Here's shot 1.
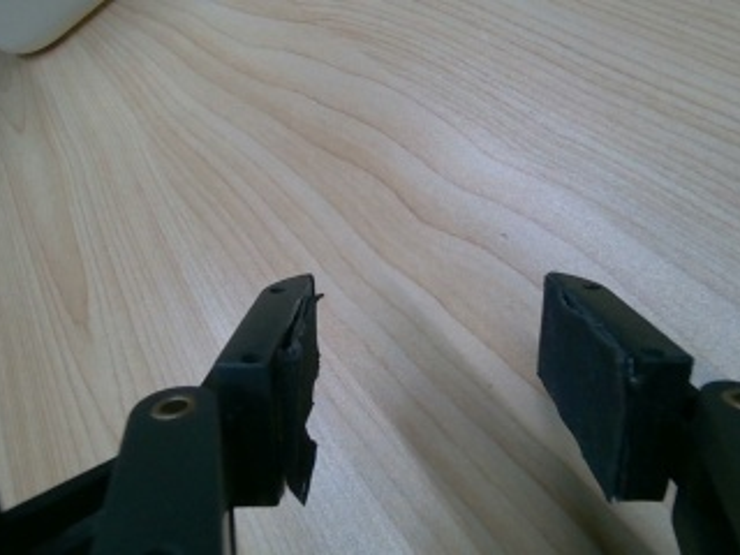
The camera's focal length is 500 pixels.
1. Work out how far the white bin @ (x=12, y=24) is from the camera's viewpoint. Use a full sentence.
The distance from the camera to the white bin @ (x=12, y=24) is 0.268 metres.
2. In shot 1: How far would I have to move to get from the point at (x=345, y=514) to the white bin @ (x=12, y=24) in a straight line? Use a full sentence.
The point at (x=345, y=514) and the white bin @ (x=12, y=24) are 0.302 metres apart.
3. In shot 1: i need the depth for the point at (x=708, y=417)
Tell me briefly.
The depth of the point at (x=708, y=417) is 0.061 metres.
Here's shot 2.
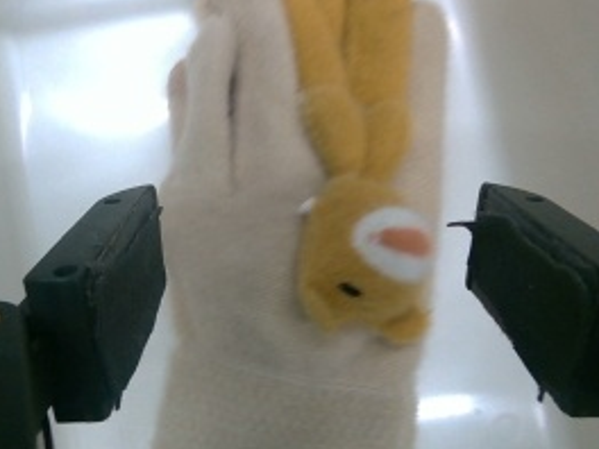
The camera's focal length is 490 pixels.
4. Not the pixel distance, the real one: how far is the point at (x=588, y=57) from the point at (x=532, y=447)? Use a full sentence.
Measured point to point, the point at (x=588, y=57) and the point at (x=532, y=447) are 0.159 metres apart.
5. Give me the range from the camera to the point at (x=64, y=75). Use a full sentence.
The camera sees the point at (x=64, y=75) at a depth of 0.185 metres.
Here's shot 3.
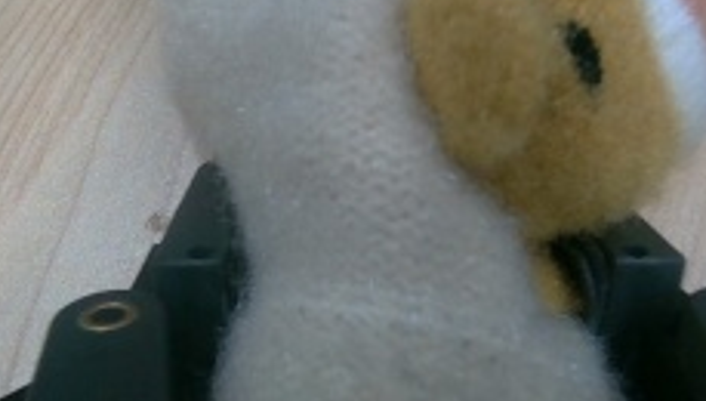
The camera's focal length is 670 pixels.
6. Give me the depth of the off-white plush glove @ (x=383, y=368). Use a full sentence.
The distance between the lens and the off-white plush glove @ (x=383, y=368) is 0.064 metres.
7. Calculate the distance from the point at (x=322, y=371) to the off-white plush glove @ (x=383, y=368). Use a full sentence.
The 3D distance between the point at (x=322, y=371) and the off-white plush glove @ (x=383, y=368) comes to 0.006 metres.
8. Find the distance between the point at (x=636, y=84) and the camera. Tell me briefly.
The point at (x=636, y=84) is at a depth of 0.072 metres.
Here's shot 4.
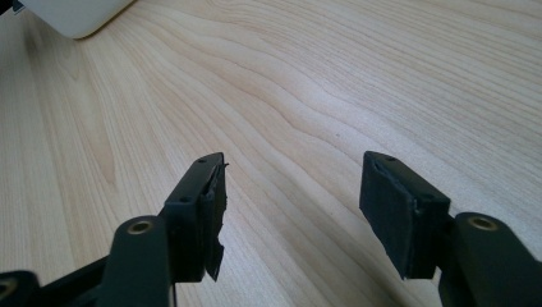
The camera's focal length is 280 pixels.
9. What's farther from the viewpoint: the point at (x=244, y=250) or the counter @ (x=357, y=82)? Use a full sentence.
Of the point at (x=244, y=250) and the counter @ (x=357, y=82), the camera is farther from the counter @ (x=357, y=82).
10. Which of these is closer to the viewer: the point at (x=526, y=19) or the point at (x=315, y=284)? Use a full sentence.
The nearer to the camera, of the point at (x=526, y=19) and the point at (x=315, y=284), is the point at (x=315, y=284).
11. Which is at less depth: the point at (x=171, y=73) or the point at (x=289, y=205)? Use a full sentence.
Looking at the point at (x=171, y=73) and the point at (x=289, y=205), the camera sits closer to the point at (x=289, y=205).
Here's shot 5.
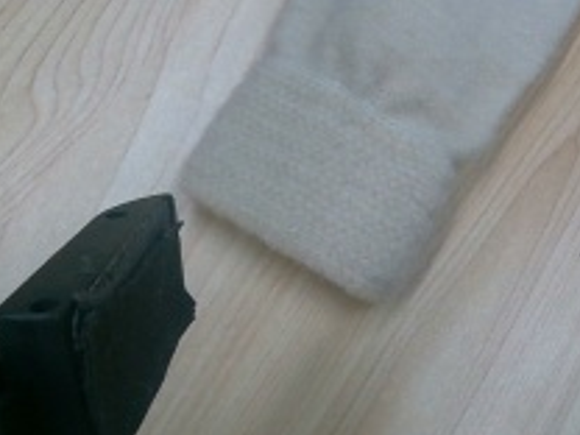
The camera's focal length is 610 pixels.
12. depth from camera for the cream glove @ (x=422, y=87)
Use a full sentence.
Relative to the camera, the cream glove @ (x=422, y=87) sits at a depth of 0.188 metres.
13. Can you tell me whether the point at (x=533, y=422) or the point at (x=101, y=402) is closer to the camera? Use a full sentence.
Between the point at (x=533, y=422) and the point at (x=101, y=402), the lens is nearest to the point at (x=101, y=402).
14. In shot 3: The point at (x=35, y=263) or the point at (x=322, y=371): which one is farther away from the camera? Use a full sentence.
Between the point at (x=35, y=263) and the point at (x=322, y=371), the one lying at greater depth is the point at (x=35, y=263).
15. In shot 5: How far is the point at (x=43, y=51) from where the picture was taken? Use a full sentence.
The camera is separated from the point at (x=43, y=51) by 0.216 metres.
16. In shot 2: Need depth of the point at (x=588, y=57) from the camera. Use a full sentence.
The z-distance from the camera to the point at (x=588, y=57) is 0.208 metres.
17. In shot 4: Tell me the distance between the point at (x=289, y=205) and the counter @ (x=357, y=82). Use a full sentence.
The vector from the point at (x=289, y=205) to the counter @ (x=357, y=82) has a length of 0.078 metres.
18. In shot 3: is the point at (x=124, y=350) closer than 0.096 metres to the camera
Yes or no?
Yes
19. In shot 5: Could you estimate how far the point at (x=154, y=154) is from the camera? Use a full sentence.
From the lens, the point at (x=154, y=154) is about 0.204 metres away.
